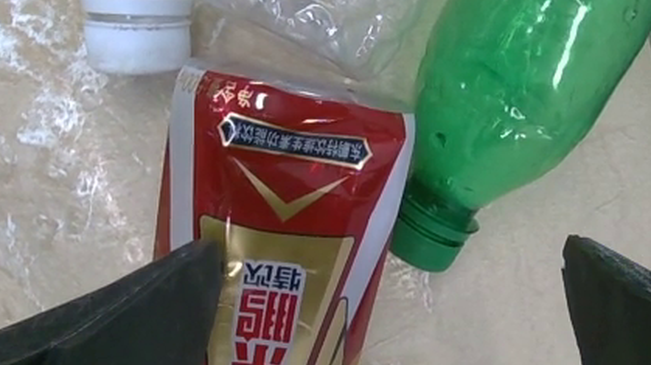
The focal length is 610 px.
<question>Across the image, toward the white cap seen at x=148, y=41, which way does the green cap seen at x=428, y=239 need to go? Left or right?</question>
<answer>left</answer>
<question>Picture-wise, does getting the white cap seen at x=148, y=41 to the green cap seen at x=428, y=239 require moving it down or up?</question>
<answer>down</answer>
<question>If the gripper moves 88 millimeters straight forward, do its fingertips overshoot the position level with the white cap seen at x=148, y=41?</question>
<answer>Yes</answer>
